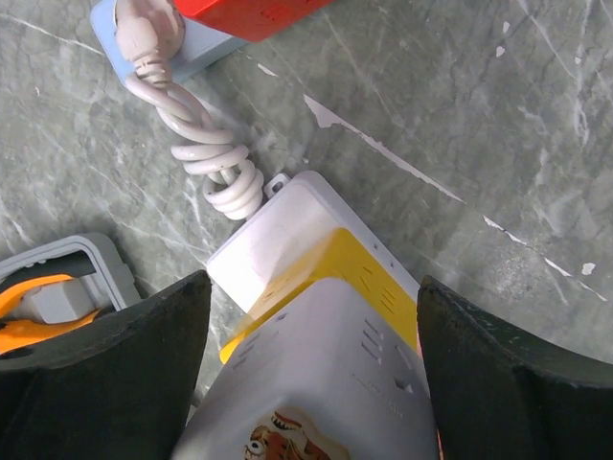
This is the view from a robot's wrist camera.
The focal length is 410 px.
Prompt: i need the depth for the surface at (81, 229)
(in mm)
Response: 278 millimetres

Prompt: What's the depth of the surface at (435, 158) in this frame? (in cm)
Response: 21.3 centimetres

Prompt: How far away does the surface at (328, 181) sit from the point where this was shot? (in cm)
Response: 23.0 centimetres

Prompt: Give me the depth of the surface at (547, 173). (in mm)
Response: 202 millimetres

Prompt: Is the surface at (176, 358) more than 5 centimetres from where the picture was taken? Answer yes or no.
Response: yes

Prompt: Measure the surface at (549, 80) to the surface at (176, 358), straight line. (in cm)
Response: 20.1 centimetres

